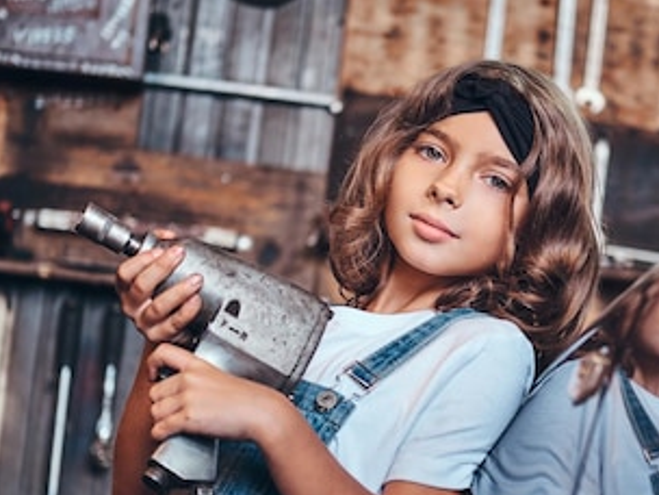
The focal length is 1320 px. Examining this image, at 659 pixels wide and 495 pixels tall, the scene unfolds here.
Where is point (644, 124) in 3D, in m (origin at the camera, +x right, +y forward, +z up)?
(0.89, 3.67, 0.35)

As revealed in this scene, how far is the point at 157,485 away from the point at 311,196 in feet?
8.28

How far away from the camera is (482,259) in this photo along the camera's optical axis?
4.85 ft

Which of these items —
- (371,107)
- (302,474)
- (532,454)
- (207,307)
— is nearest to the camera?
(532,454)

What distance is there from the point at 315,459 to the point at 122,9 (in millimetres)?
2767

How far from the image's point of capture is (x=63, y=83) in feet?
12.8

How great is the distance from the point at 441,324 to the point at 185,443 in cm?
30

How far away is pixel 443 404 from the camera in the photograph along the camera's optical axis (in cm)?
124

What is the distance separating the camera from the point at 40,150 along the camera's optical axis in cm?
385

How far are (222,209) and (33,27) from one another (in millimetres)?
728

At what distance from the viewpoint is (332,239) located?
1.72 meters

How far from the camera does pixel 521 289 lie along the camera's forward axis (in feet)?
4.93

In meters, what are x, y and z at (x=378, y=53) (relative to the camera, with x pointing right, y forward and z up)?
(0.14, 3.79, 0.55)

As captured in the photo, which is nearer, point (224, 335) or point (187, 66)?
point (224, 335)

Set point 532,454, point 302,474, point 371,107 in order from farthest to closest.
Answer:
point 371,107, point 302,474, point 532,454

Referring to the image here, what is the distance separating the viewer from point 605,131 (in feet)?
11.9

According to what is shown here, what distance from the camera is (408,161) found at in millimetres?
1523

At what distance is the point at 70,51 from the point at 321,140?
737 mm

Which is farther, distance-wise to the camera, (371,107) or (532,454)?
(371,107)

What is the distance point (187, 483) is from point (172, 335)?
0.73 feet

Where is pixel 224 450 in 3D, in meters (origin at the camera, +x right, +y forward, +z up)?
(-0.10, 1.31, -0.20)

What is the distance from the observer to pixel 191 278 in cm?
140

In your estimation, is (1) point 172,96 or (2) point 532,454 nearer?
(2) point 532,454
